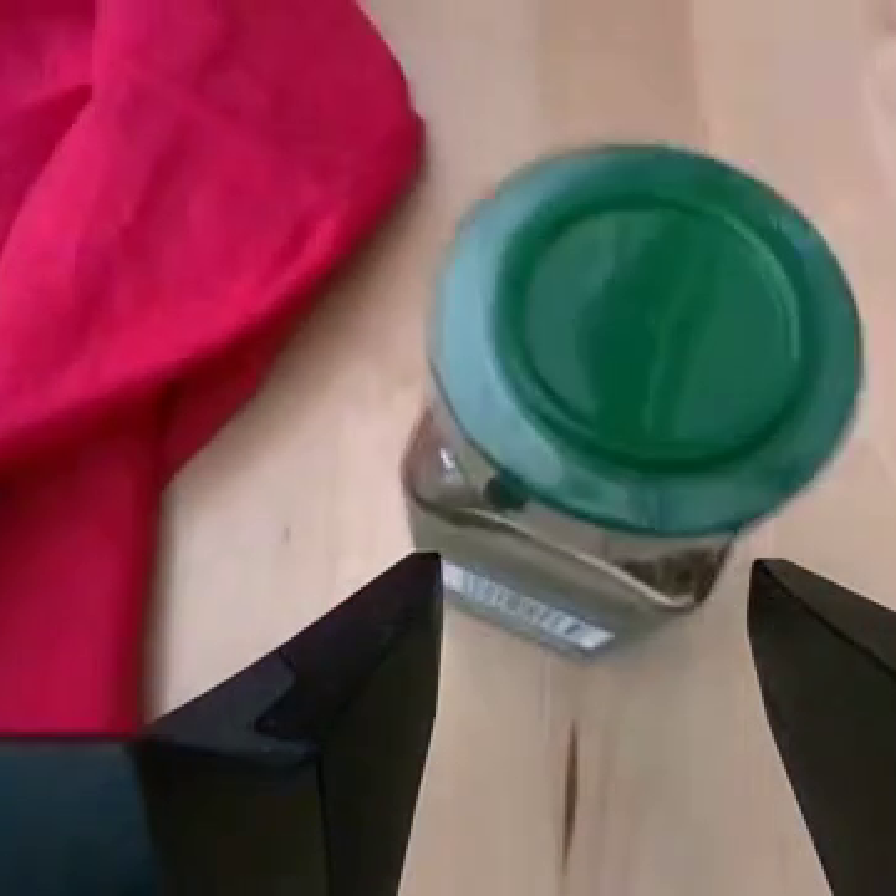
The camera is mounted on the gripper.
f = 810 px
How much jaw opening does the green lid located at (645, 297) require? 1.7 in
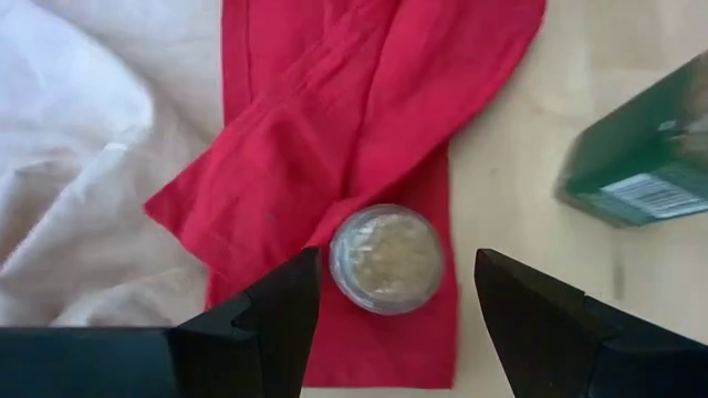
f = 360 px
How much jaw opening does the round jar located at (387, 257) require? 1.6 in
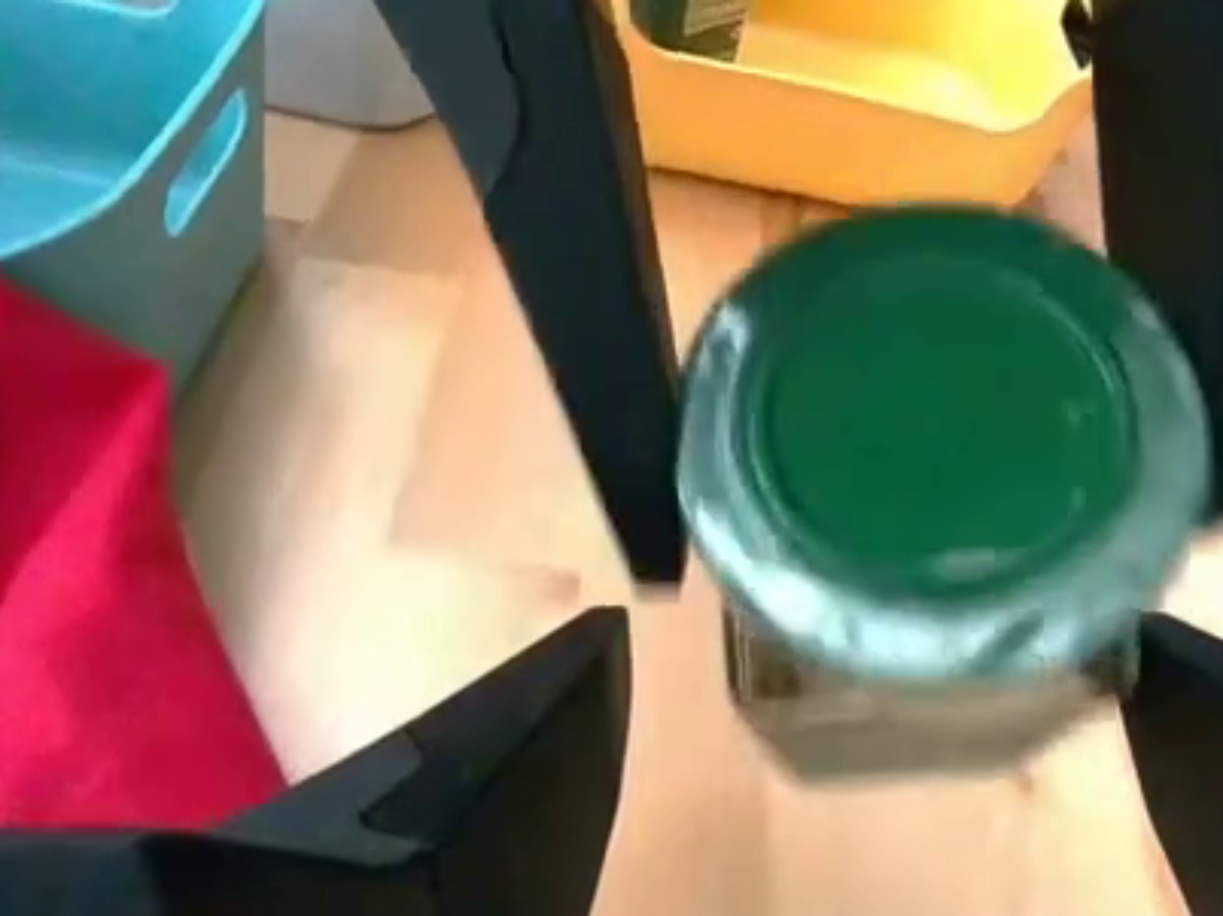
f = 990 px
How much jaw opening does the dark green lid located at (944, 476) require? 1.6 in
